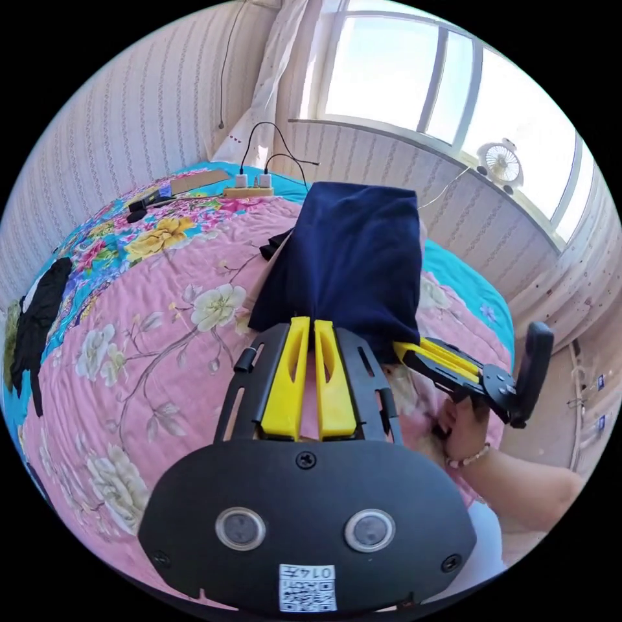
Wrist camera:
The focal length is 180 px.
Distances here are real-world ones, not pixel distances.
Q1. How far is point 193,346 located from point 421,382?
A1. roughly 0.358 meters

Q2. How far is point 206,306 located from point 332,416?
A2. roughly 0.287 meters

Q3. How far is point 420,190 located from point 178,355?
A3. roughly 1.300 meters

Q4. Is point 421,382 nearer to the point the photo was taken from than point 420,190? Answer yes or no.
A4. yes

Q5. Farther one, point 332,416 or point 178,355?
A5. point 178,355

